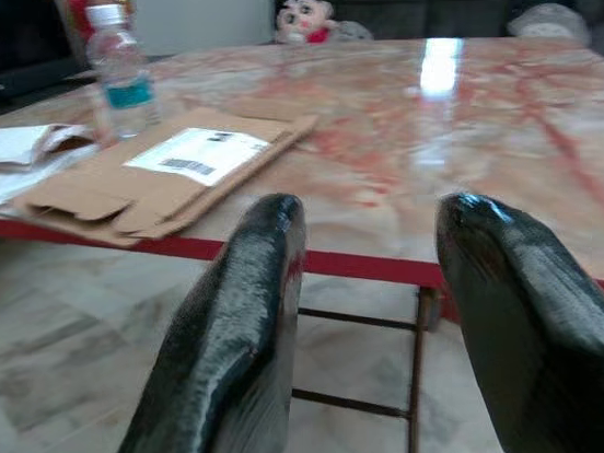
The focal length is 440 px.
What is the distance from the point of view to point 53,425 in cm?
101.5

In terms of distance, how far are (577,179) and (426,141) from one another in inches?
5.47

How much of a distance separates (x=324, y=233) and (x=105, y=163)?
8.89 inches

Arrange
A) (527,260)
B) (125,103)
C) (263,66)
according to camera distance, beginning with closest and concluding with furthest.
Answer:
1. (527,260)
2. (125,103)
3. (263,66)

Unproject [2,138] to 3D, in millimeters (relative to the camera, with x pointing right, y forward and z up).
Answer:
(-317, 473, 93)

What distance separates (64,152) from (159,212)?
21.6cm

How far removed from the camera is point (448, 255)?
92 mm

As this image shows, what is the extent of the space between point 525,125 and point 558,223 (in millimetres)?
204

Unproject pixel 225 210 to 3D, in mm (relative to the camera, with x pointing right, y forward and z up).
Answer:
(-58, 337, 12)

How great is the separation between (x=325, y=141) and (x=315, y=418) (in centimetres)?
73.4

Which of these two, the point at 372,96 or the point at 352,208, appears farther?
the point at 372,96

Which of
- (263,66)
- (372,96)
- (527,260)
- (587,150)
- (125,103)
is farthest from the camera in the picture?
(263,66)

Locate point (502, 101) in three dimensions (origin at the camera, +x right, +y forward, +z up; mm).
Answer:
(243, 529, 152)

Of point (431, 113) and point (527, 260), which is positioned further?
point (431, 113)

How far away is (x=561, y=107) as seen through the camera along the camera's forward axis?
494mm

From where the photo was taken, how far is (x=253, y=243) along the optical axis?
6.9cm

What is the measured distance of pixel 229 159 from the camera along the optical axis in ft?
1.308

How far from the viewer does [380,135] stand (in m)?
0.455

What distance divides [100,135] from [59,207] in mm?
216

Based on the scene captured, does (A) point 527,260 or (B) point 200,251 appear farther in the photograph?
(B) point 200,251

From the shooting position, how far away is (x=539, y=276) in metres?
0.063

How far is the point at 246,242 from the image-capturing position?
7.0cm

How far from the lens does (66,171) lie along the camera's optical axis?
15.42 inches
